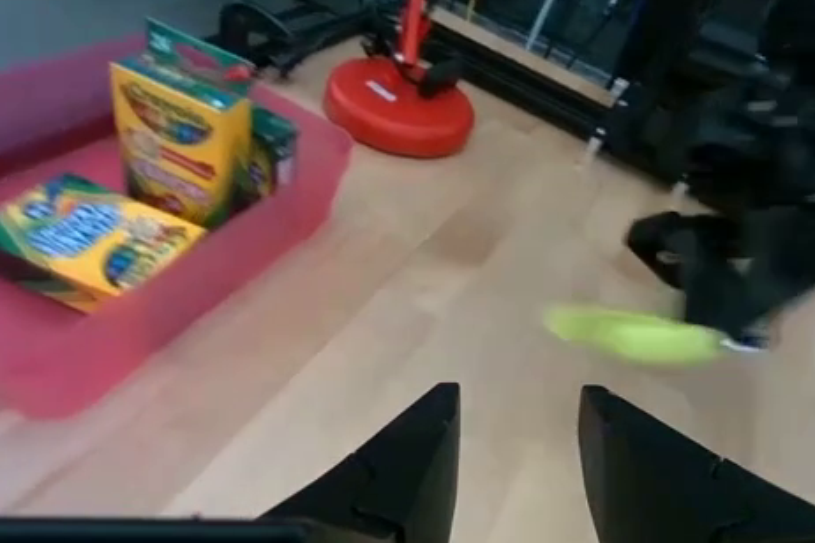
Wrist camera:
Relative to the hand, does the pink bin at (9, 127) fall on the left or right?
left

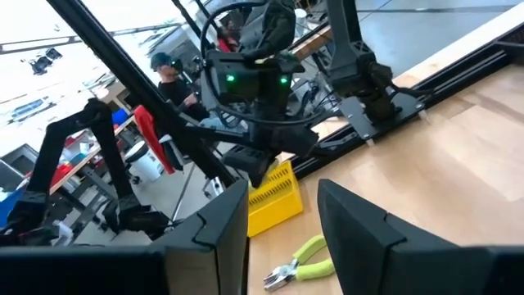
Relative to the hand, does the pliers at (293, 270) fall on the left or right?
right

